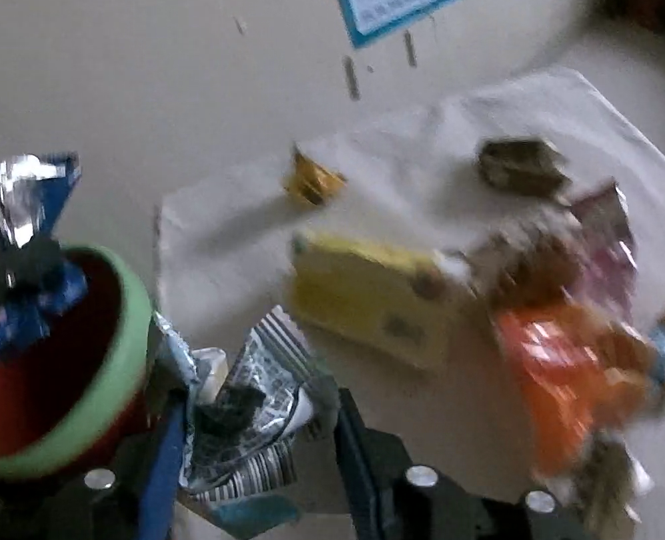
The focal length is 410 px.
Operator: What is the range offset of point (124, 186) behind point (182, 407) (mm)?
Robot: About 397 millimetres.
Operator: quick q: point (259, 131) under 1000 millimetres from the cam? (Y/N)
Robot: Y.
Operator: How far does the camera sit from point (499, 480) (mm)?
Robot: About 206 millimetres.
Operator: Need depth of point (235, 37) from the camera. Answer in mm.
Robot: About 497 millimetres.
